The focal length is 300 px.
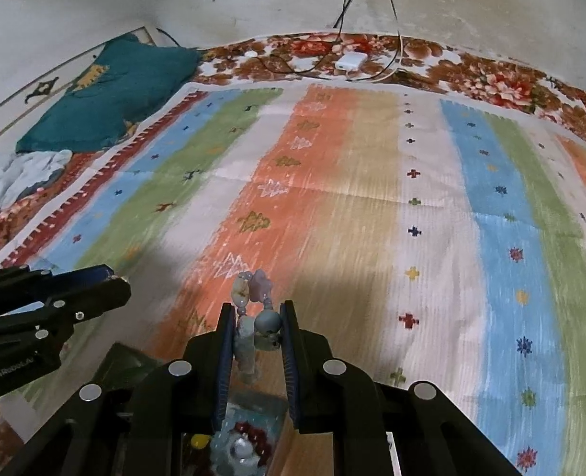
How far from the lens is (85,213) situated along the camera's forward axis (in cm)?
41.4

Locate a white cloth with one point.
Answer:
(8,188)

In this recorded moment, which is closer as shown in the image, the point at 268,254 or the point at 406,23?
the point at 268,254

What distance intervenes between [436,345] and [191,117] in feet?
2.149

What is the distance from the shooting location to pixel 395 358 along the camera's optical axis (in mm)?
225

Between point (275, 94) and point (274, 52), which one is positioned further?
point (274, 52)

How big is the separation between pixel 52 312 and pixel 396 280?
28.4 centimetres

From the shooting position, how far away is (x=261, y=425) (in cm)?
19.3

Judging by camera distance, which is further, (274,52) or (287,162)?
(274,52)

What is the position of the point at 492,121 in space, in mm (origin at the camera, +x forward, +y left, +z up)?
(514, -459, 261)

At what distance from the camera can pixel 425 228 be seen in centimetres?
32.4

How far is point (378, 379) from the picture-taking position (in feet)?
0.702

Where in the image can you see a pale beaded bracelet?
[251, 312]

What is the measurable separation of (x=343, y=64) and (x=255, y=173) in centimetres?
56.6

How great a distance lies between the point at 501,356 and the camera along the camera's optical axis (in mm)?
208

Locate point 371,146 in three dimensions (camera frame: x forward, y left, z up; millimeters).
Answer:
(459, -131, 150)

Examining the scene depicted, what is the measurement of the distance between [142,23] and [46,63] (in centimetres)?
48.6

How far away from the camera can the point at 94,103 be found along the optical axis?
1.960 ft

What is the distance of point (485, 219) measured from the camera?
32.3cm
